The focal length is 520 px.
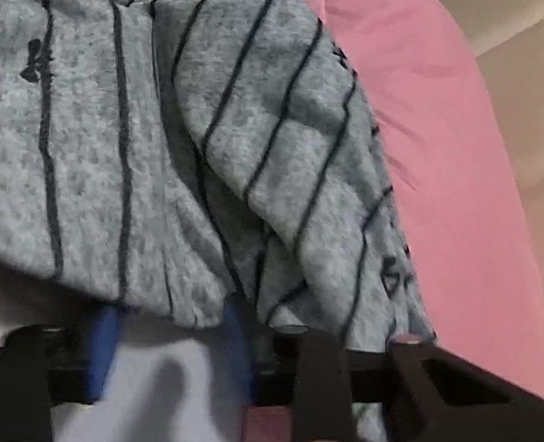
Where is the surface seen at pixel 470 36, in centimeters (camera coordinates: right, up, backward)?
(45.5, 39.6, -106.1)

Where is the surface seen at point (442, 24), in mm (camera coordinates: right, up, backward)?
(213, 228, -578)

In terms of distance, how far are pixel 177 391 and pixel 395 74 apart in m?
0.370

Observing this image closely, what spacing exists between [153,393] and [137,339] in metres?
0.022

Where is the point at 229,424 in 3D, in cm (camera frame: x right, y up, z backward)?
(-1.6, -8.9, -21.7)

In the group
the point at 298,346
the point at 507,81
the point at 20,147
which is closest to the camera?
the point at 298,346

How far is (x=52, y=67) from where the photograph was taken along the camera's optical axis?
135 millimetres

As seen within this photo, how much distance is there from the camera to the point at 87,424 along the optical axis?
0.154 m

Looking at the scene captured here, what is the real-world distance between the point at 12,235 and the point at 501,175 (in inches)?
17.97

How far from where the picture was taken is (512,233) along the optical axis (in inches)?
16.61

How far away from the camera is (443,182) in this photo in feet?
1.281

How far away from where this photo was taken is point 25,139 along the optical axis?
121 mm

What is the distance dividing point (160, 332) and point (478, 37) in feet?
3.476

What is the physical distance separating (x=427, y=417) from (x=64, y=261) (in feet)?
0.288

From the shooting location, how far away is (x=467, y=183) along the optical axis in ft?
1.358

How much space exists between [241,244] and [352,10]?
42.8 cm

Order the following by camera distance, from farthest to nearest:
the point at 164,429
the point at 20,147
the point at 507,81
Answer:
the point at 507,81 > the point at 164,429 > the point at 20,147

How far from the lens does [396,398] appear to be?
0.083 m

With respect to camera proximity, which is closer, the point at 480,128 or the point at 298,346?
the point at 298,346

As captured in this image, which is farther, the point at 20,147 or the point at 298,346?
the point at 20,147

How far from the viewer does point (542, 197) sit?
26.83 inches

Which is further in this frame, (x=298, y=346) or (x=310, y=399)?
(x=298, y=346)

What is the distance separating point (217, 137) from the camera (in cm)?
17.7
